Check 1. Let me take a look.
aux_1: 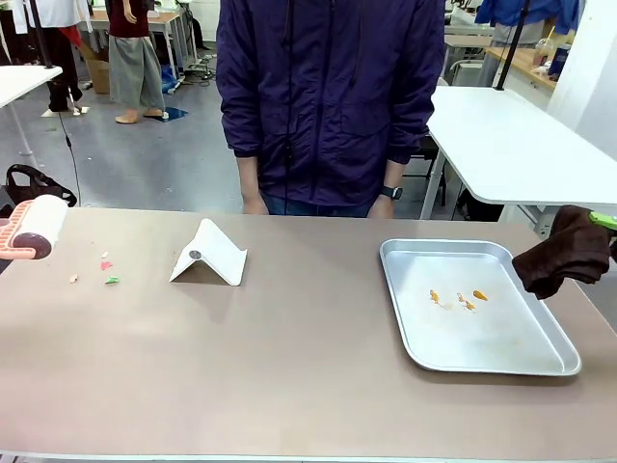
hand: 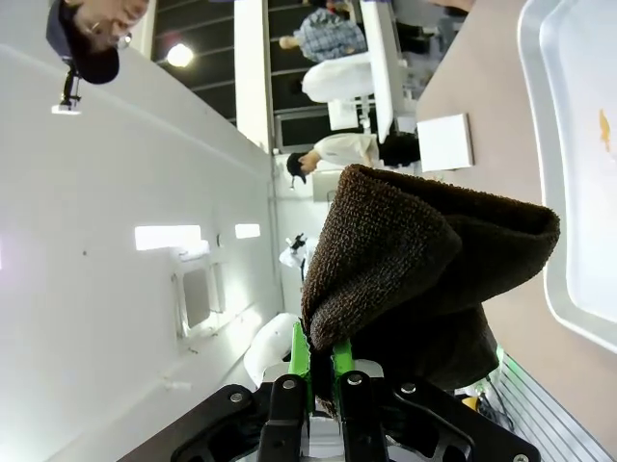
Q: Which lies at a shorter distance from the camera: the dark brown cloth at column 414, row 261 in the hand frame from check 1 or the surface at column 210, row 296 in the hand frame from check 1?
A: The dark brown cloth at column 414, row 261 in the hand frame from check 1 sits closer.
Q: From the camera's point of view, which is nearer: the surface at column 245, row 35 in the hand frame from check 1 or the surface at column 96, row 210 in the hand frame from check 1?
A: That would be the surface at column 96, row 210 in the hand frame from check 1.
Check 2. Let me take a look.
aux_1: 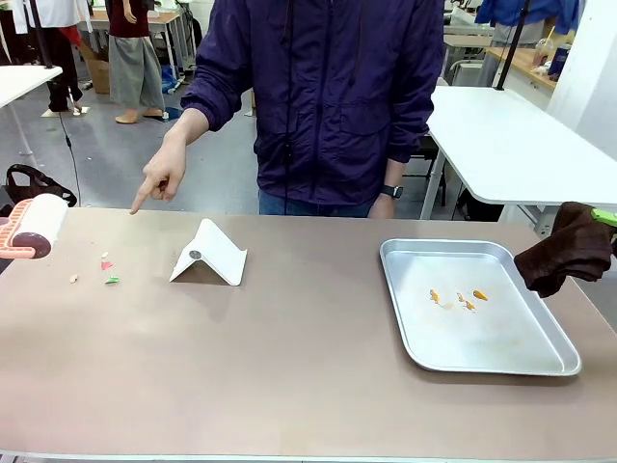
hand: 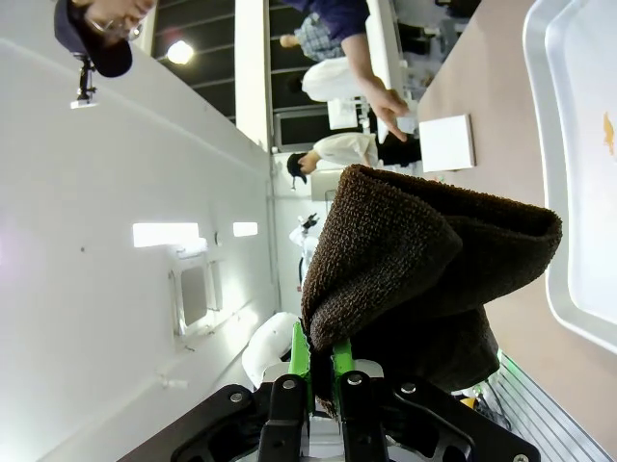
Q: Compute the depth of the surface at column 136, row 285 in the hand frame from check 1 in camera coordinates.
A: The surface at column 136, row 285 in the hand frame from check 1 sits about 7.5 ft away.
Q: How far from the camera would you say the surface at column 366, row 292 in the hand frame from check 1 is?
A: It's roughly 0.4 ft from the lens.
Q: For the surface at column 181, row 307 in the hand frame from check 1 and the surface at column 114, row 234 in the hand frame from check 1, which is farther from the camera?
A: The surface at column 181, row 307 in the hand frame from check 1, it's more distant.
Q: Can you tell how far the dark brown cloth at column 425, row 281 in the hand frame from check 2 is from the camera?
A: Roughly 0.4 ft from the viewpoint.
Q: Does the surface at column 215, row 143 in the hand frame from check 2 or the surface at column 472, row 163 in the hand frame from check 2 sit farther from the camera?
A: The more distant is the surface at column 215, row 143 in the hand frame from check 2.
